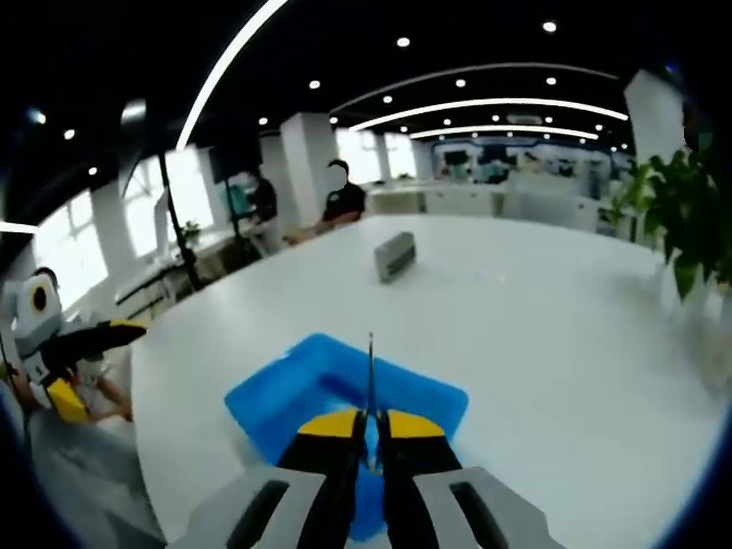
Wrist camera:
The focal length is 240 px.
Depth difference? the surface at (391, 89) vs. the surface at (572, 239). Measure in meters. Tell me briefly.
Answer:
Around 2.417 metres deeper.
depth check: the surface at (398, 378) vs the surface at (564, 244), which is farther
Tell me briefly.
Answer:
The surface at (564, 244), I'd say.
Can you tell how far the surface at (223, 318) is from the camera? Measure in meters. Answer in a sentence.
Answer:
Its depth is about 0.423 metres.
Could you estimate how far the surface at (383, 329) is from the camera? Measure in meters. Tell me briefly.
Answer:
0.324 metres from the camera.
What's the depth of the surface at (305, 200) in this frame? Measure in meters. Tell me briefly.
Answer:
Close to 3.595 metres.
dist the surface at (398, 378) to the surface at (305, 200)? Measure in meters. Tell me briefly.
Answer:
Best guess: 3.885 metres.
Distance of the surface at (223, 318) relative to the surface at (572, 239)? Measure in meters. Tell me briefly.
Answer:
~0.950 metres
